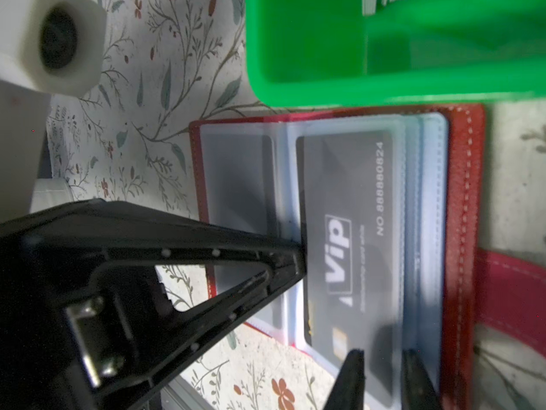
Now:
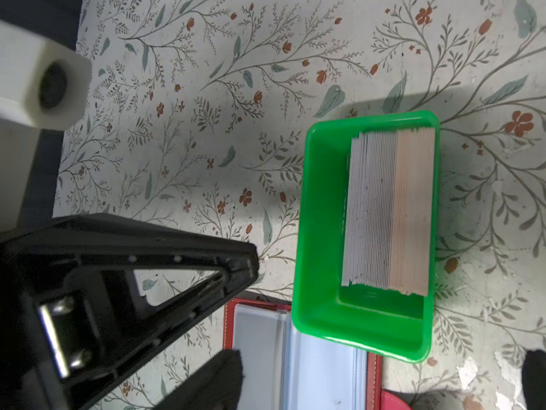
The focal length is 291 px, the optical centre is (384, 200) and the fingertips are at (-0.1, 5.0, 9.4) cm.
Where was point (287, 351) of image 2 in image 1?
[283, 181]
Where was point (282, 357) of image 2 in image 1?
[277, 191]
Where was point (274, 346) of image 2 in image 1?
[263, 175]
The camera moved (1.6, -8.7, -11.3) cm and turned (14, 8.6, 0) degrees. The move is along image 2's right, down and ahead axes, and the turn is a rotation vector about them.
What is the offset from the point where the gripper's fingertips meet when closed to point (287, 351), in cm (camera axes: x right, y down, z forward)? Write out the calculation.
Match in image 1: (283, 181)
Lens distortion: small, but non-square pixels can throw off triangulation
Depth by eye ≈ 23.0 cm
Right of the camera ≈ -7.7 cm
Down from the camera ≈ 11.2 cm
Offset = (right, down, depth) − fingertips = (-7.7, 11.2, 23.0) − (-0.1, 5.0, 9.4) = (-7.6, 6.2, 13.6) cm
Between the fingers? no
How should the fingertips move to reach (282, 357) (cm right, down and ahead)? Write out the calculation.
Match in image 1: (277, 191)
Lens distortion: small, but non-square pixels can throw off triangulation
Depth by eye ≈ 23.0 cm
Right of the camera ≈ -8.0 cm
Down from the camera ≈ 11.7 cm
Offset = (right, down, depth) − fingertips = (-8.0, 11.7, 23.0) − (-0.1, 5.0, 9.4) = (-7.9, 6.7, 13.6) cm
Between the fingers? no
